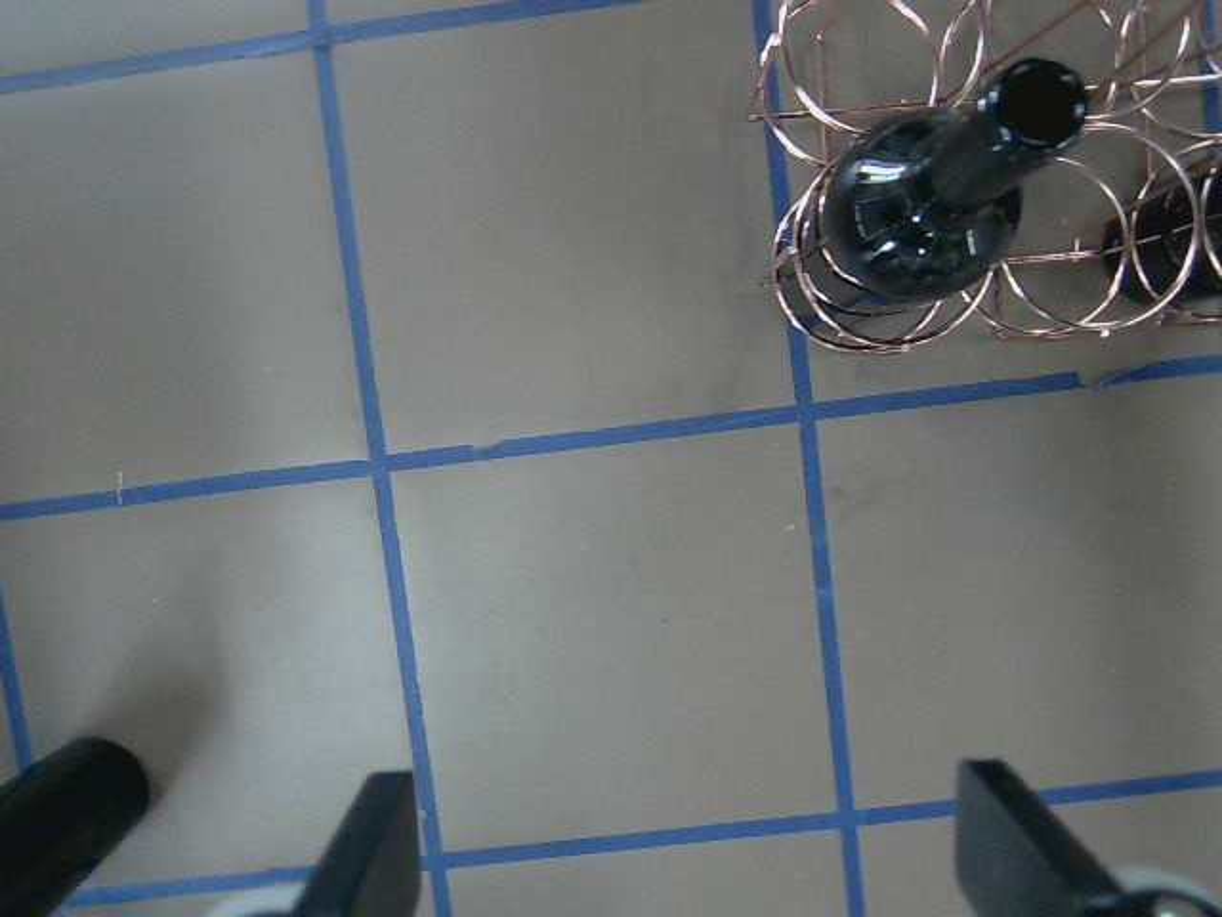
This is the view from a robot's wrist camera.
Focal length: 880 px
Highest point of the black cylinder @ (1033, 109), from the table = 0.25 m
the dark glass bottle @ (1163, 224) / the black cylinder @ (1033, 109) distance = 0.22 m
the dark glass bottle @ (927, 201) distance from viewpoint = 0.30 m
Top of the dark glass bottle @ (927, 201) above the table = 0.25 m
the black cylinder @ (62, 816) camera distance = 0.45 m
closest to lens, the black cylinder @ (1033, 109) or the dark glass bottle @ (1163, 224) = the black cylinder
